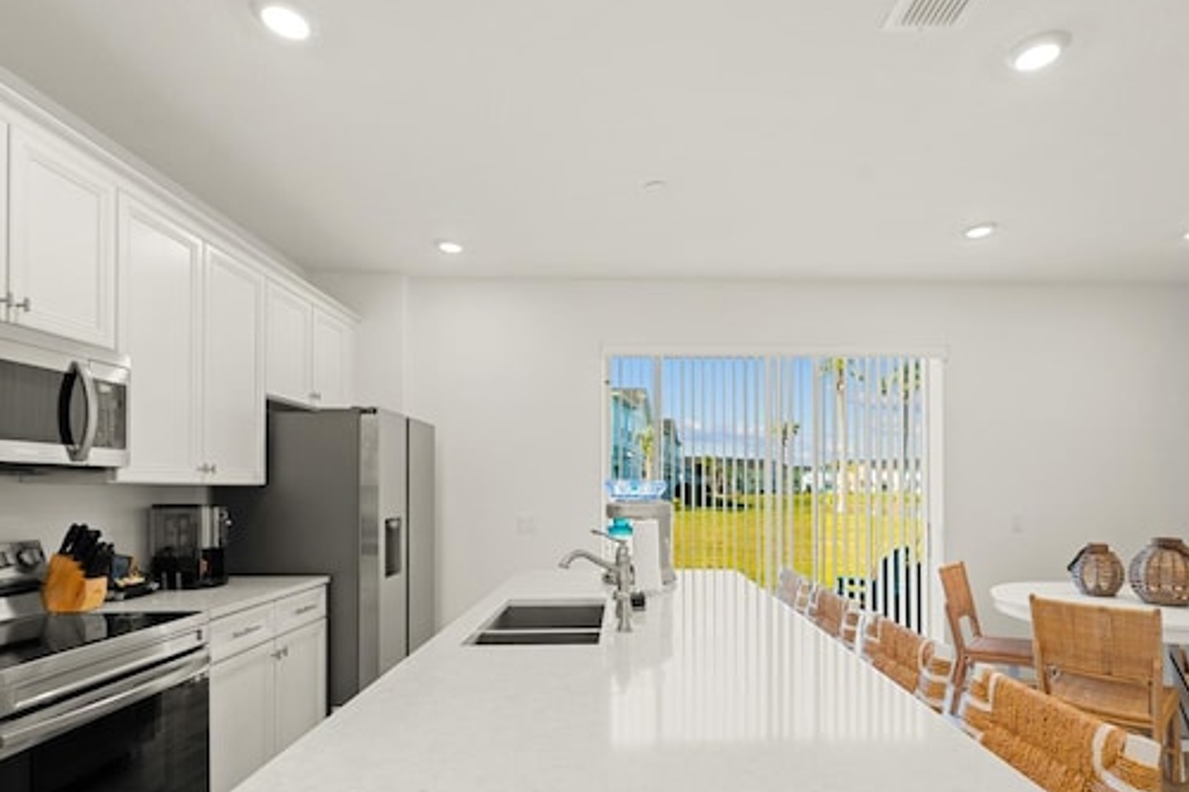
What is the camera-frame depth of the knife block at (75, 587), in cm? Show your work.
Opposite edges: (42, 583), (108, 583)
Real size across the view ≈ 21.2 cm
Size in pixels = 108 - 42 = 66 px
Focal length ≈ 730 px
Depth = focal length * real size / size in pixels = 730 * 21.2 / 66 = 234.5 cm
